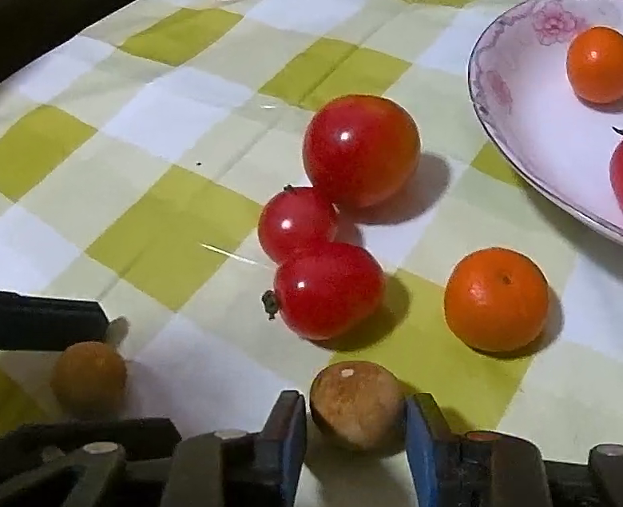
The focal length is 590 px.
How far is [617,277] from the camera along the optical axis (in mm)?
188

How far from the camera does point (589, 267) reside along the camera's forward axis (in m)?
0.193

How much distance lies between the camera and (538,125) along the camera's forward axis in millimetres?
229

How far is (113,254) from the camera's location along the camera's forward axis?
0.226 meters

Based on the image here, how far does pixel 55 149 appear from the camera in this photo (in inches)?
10.83

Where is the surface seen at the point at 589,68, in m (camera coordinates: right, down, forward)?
(0.116, -0.079, 0.223)

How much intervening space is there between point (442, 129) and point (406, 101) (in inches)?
1.02

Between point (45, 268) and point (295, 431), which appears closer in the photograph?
point (295, 431)

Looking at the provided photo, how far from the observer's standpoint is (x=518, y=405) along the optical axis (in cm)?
16.7

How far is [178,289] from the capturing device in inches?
8.35

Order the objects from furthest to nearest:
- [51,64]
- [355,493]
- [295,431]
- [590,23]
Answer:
[51,64]
[590,23]
[355,493]
[295,431]

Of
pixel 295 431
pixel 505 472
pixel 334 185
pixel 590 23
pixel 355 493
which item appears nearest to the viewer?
pixel 505 472

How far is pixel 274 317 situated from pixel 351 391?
0.208ft

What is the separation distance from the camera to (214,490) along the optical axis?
0.262 feet

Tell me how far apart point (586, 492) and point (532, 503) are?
1.7cm

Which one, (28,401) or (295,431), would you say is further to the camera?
(28,401)

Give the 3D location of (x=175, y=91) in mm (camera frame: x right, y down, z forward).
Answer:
(-70, -82, 291)

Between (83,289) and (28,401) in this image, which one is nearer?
(28,401)

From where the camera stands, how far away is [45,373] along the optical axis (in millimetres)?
194

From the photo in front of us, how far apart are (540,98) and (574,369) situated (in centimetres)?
12.5

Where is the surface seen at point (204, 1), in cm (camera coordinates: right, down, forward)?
(-7.0, -16.0, 35.4)

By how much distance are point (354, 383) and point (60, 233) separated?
0.156 meters

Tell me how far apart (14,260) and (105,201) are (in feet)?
0.155
